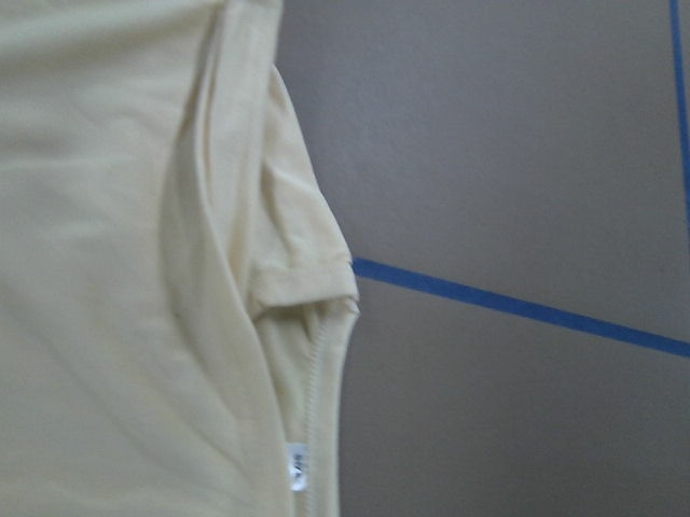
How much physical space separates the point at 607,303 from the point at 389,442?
17.3 centimetres

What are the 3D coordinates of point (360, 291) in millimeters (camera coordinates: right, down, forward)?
(7, 18, 261)

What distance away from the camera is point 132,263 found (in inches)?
8.44

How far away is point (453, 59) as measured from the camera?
324 millimetres

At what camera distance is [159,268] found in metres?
0.217

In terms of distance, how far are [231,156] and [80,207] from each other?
70 mm

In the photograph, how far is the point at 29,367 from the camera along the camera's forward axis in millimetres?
193

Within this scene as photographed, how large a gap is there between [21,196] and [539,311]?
27.2 centimetres

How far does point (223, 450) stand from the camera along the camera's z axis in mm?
209

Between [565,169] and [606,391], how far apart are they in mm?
144

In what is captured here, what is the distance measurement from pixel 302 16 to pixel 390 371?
20.8cm

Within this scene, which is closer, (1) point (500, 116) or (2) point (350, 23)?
(2) point (350, 23)

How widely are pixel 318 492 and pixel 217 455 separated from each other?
51 millimetres

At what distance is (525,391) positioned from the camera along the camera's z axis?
11.01 inches

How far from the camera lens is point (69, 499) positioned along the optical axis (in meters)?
0.188

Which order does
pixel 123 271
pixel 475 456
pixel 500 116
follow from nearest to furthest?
pixel 123 271, pixel 475 456, pixel 500 116

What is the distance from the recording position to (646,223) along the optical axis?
0.348 meters

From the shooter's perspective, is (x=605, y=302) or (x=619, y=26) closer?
(x=605, y=302)

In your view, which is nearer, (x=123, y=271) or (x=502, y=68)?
(x=123, y=271)

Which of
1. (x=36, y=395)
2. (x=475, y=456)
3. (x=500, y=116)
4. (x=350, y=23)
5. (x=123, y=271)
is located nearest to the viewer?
(x=36, y=395)

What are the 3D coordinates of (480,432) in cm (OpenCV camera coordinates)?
(7.1, 9.3, 26.4)

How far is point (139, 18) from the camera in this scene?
239 millimetres

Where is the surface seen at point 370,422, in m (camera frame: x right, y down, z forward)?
(0.012, 0.081, 0.245)
